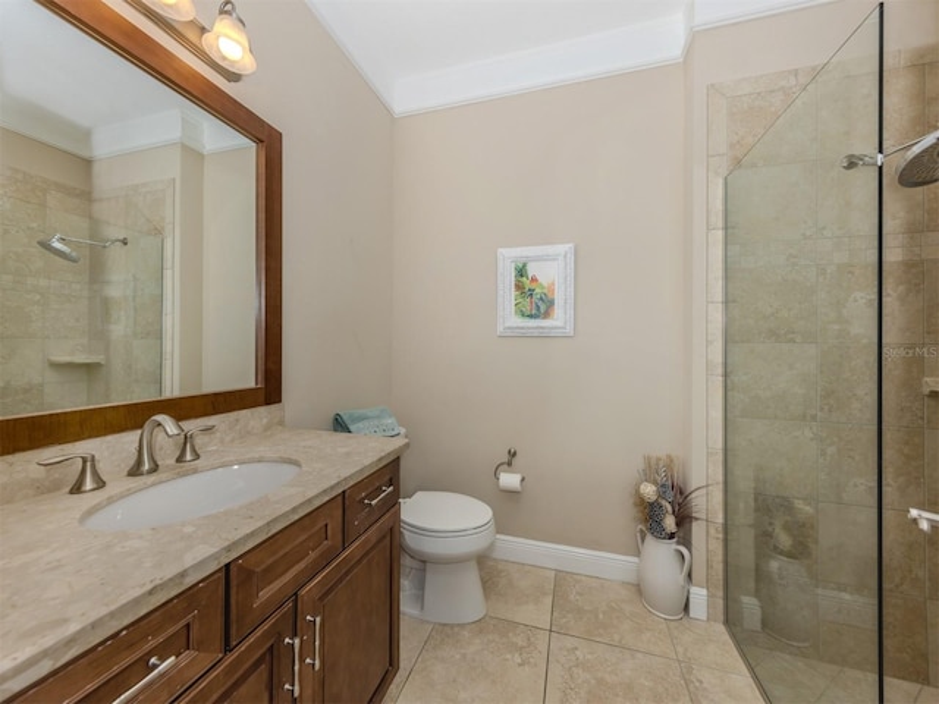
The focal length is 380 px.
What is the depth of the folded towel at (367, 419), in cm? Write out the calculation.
Edges: (332, 421), (402, 427)
Physical span ~ 32.5 cm
Span in pixels = sqrt((402 - 332)**2 + (427 - 421)**2) = 70 px
Depth = focal length * physical span / span in pixels = 380 * 32.5 / 70 = 176.4 cm
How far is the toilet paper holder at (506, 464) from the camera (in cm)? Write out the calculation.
Edges: (516, 449), (495, 478)
Physical span ~ 19.8 cm
Span in pixels = sqrt((516 - 495)**2 + (478 - 449)**2) = 36 px
Depth = focal length * physical span / span in pixels = 380 * 19.8 / 36 = 209.0 cm
